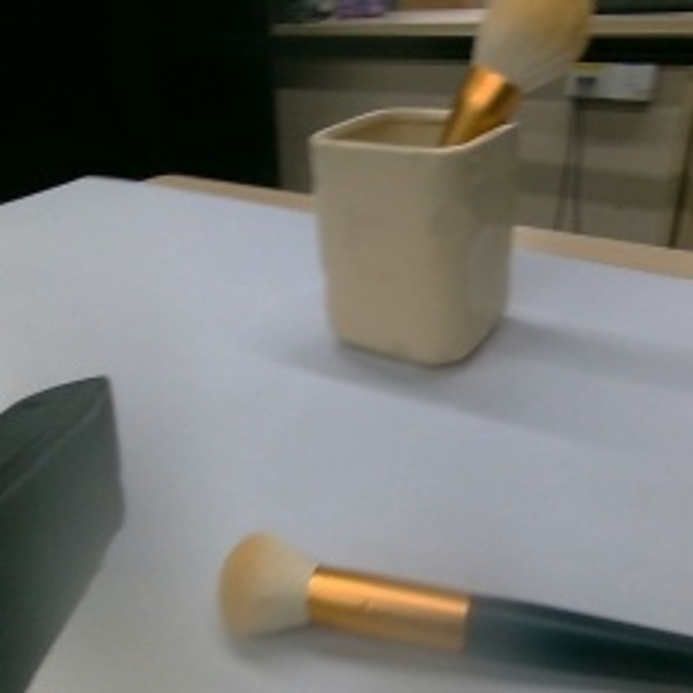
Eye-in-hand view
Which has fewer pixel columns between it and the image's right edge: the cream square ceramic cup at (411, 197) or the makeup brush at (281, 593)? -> the cream square ceramic cup
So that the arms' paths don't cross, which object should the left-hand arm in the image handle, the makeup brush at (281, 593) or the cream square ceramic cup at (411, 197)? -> the makeup brush
